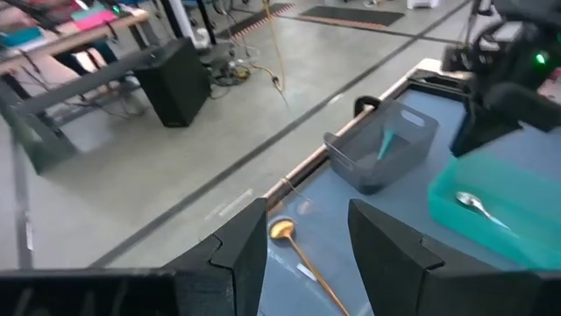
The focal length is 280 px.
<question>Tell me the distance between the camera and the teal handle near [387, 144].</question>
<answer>Roughly 0.63 m from the viewpoint.</answer>
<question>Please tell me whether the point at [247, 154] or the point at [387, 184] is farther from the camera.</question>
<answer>The point at [247, 154], I'd say.</answer>
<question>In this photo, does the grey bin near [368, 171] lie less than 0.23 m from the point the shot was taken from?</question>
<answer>no</answer>
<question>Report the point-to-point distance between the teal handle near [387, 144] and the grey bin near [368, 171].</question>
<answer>Estimated: 0.16 m.</answer>
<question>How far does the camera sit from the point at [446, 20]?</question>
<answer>3.05 m from the camera.</answer>
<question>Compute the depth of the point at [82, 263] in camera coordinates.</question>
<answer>Roughly 1.61 m from the viewpoint.</answer>
